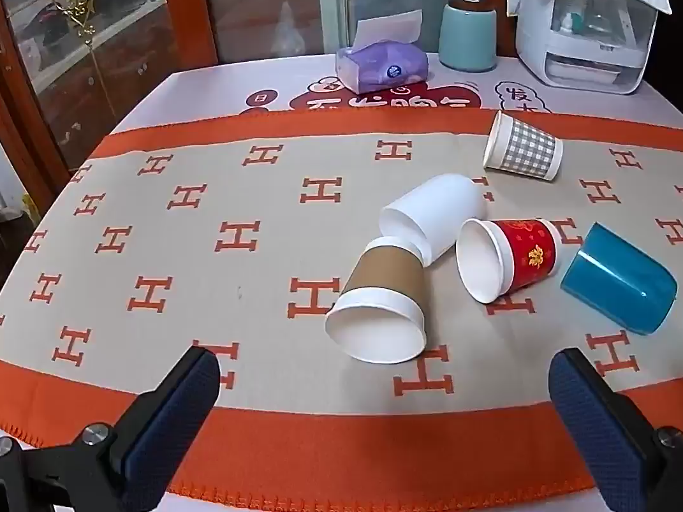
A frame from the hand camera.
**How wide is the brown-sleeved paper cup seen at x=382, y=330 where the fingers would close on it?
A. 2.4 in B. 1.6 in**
A

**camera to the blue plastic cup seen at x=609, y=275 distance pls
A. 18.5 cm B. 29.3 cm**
B

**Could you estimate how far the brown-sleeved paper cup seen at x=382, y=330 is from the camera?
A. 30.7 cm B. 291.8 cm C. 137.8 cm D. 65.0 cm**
A

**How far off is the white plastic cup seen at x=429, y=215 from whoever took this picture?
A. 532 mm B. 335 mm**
B

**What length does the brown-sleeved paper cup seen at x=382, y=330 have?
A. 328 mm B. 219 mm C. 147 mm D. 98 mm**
D

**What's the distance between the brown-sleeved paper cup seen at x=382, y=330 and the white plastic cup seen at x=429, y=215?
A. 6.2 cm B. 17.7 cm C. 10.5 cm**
C

